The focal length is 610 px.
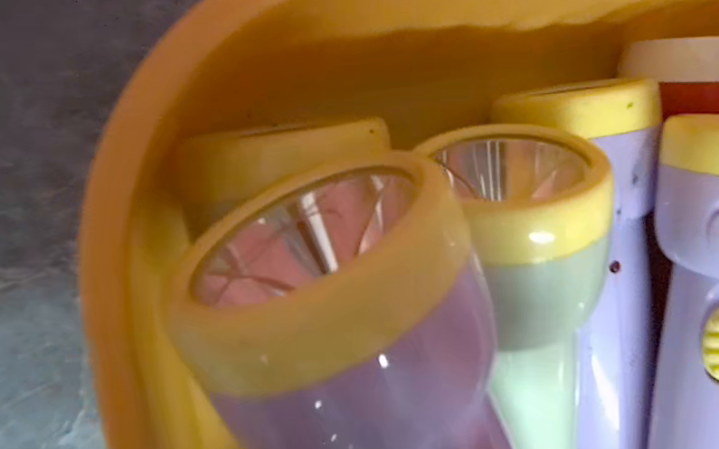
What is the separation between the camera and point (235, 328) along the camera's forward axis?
86 millimetres

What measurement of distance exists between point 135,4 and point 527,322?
11.3 centimetres

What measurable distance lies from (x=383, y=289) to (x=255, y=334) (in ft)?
0.058

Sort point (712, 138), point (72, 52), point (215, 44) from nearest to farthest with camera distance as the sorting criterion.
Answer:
point (215, 44), point (712, 138), point (72, 52)

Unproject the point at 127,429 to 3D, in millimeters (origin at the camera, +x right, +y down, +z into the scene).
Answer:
(-33, 29, 97)

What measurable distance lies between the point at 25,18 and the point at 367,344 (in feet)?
0.367

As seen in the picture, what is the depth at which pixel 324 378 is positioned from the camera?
8.5cm

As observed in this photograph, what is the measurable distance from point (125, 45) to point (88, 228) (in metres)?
0.073

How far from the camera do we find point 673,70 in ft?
0.509

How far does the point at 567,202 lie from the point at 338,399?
5.3cm

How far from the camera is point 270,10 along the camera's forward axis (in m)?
0.098

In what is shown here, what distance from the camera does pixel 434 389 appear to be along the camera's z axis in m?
0.089

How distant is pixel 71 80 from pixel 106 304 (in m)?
0.075

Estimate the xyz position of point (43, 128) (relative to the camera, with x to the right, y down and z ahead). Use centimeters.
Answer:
(-6.8, -2.0, 15.1)

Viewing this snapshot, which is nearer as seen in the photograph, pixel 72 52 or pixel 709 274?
pixel 709 274

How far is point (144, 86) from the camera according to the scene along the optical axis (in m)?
0.094

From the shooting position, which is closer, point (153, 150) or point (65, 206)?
point (153, 150)

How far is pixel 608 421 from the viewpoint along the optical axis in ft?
0.522

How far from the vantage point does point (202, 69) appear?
9.8 cm

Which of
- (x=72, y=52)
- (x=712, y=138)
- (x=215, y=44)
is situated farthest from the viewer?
(x=72, y=52)

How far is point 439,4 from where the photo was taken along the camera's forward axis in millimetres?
119

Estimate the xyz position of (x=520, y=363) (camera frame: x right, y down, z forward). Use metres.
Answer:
(0.036, 0.028, 0.128)
